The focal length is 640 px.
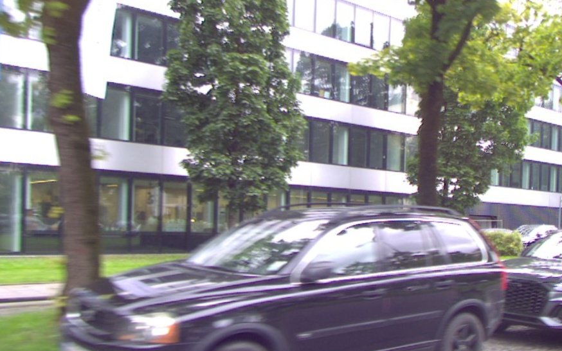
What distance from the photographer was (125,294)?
4708 millimetres

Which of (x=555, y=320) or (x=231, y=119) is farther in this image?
(x=231, y=119)

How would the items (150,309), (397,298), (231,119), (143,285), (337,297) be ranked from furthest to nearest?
1. (231,119)
2. (397,298)
3. (337,297)
4. (143,285)
5. (150,309)

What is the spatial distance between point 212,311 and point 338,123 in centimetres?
2979

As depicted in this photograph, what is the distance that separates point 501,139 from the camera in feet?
110

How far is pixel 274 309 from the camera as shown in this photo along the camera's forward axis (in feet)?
15.8

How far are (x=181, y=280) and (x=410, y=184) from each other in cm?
3350

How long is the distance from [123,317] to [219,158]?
18430 mm

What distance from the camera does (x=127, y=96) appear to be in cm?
2695

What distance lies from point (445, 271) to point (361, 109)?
2905cm

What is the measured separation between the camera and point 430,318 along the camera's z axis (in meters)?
6.05

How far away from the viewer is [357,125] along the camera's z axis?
1368 inches

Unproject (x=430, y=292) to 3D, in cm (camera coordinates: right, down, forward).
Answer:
(145, 108, 607)

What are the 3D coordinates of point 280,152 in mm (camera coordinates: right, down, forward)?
(-11, -808, 24162)

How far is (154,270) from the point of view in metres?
5.26

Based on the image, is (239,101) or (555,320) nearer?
(555,320)

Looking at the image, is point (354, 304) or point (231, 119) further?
point (231, 119)

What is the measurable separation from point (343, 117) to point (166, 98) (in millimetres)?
12045

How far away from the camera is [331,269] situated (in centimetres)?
523

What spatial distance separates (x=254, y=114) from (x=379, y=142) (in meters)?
16.7

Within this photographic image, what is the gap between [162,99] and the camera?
2487cm

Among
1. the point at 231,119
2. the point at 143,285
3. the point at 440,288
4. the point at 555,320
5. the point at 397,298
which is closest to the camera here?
the point at 143,285

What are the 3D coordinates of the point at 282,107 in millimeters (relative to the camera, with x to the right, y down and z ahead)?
(95, -2647, 26484)
